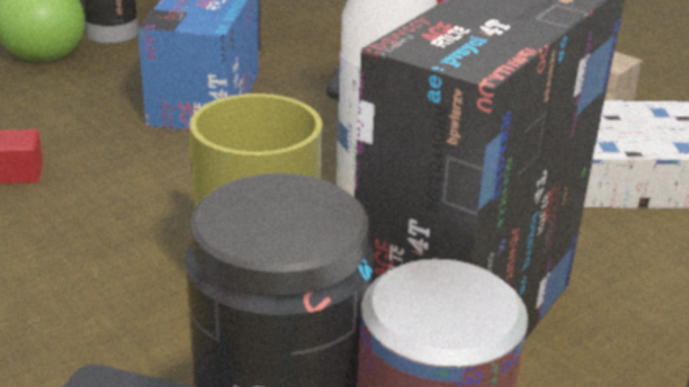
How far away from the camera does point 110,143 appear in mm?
737

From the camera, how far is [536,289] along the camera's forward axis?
0.542 m

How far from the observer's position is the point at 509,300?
39.1 cm

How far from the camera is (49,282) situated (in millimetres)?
591

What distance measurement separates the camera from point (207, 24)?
730mm

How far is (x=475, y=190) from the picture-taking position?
0.416 metres

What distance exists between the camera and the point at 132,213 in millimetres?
657

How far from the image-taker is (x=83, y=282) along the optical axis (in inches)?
23.32
